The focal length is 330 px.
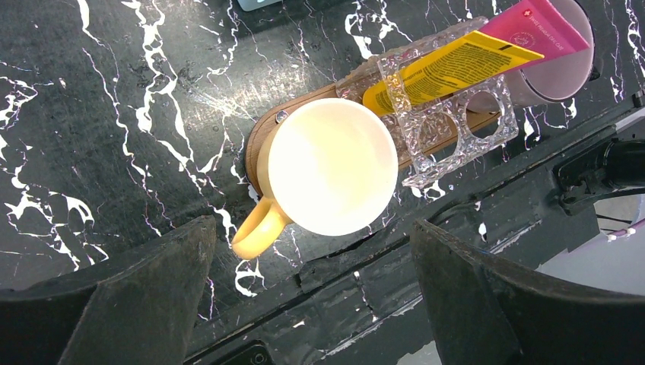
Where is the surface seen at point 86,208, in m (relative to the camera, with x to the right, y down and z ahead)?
(-0.188, 0.019, 0.266)

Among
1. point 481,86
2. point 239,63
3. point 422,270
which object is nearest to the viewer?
point 422,270

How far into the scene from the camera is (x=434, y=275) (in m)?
0.121

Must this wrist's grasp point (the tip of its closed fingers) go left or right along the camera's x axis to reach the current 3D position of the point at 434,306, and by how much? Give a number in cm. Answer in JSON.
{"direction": "right", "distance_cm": 4.6}

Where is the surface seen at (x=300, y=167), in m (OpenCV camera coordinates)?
(-0.010, -0.010, 0.190)

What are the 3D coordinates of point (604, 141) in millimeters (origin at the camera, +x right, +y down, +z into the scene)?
(389, -59, 439)

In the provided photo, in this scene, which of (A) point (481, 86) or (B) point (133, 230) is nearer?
(A) point (481, 86)

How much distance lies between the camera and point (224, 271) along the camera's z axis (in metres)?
0.301

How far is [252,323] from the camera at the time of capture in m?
0.320

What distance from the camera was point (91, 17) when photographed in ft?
0.856

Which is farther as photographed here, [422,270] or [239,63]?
[239,63]

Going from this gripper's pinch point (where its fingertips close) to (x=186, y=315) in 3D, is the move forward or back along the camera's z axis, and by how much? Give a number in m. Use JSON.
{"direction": "back", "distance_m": 0.032}

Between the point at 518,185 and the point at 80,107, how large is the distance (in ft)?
1.546

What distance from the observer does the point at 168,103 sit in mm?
281

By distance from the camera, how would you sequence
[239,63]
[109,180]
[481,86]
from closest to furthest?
[481,86] < [109,180] < [239,63]

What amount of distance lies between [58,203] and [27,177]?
2.9 cm

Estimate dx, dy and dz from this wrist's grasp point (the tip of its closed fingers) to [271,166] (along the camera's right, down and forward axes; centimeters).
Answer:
(-2.2, -2.8, 3.1)

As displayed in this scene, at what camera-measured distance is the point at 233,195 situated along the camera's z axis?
0.301m

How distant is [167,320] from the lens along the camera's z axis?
4.06 inches

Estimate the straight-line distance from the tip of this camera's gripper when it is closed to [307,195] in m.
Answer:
0.044

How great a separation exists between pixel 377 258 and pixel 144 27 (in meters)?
0.309

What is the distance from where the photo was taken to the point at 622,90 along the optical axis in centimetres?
45.6

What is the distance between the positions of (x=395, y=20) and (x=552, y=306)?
346 millimetres

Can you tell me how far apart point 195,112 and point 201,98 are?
0.043ft

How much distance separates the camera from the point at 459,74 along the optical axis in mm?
198

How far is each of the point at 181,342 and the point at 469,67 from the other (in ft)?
0.651

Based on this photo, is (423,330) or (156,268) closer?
(156,268)
